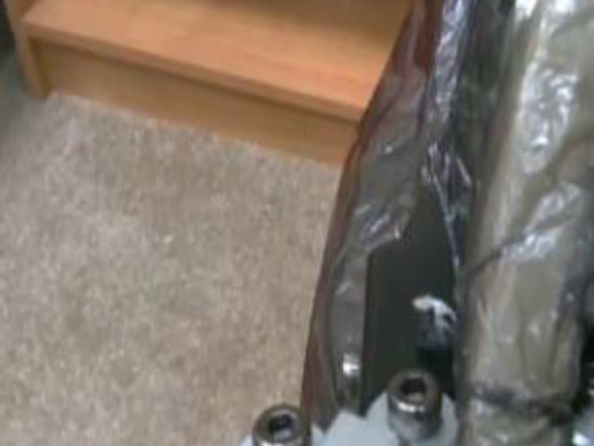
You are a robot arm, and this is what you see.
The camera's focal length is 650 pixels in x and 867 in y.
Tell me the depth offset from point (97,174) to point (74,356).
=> -101 millimeters
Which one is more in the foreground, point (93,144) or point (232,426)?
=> Point (232,426)
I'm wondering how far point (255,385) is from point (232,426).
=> 29 millimeters
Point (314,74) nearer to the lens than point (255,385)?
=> No
